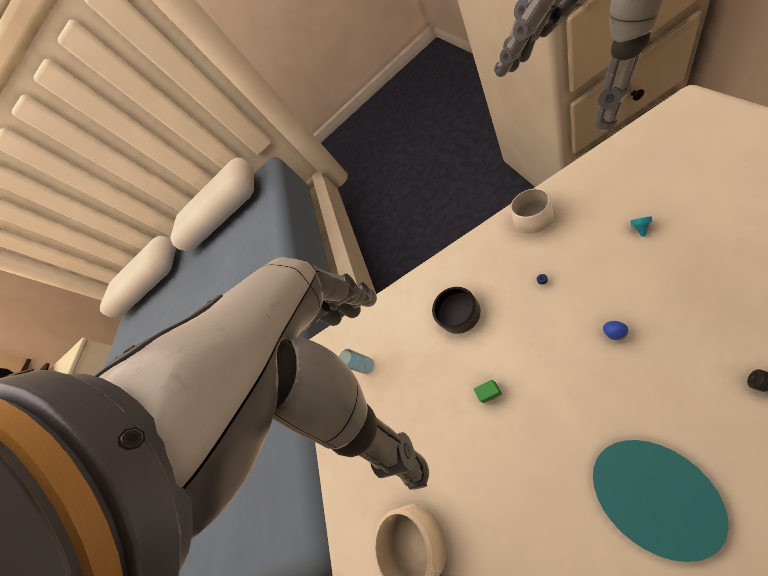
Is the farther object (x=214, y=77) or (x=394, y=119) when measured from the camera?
(x=394, y=119)

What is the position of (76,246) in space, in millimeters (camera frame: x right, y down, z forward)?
(-2010, -271, 1858)

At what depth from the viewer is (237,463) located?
70 millimetres

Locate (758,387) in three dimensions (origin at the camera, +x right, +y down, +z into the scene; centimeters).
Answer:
(40.0, 10.6, 30.3)

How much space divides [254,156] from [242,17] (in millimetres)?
1395

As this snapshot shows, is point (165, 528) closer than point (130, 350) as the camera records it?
Yes

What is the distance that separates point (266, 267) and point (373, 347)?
51.2 centimetres

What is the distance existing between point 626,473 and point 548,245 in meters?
0.340

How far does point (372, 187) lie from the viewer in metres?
2.181

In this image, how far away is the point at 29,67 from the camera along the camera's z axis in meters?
1.268

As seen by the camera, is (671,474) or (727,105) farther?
(727,105)

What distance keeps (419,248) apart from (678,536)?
146.1 centimetres

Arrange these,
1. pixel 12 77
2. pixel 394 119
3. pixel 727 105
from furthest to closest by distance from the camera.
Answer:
pixel 394 119 > pixel 12 77 > pixel 727 105

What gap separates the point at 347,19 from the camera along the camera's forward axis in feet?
7.951

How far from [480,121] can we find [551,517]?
6.771 ft

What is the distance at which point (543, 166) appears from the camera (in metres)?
1.198

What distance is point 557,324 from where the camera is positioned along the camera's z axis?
446 millimetres

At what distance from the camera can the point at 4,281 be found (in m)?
2.769

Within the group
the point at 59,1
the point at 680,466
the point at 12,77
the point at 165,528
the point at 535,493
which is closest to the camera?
the point at 165,528

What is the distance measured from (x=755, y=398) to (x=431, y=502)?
16.28 inches

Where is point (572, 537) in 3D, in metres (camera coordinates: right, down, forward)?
(0.227, 0.300, 0.342)

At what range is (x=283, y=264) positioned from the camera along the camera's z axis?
12.6cm

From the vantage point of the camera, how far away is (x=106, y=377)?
6.7 centimetres
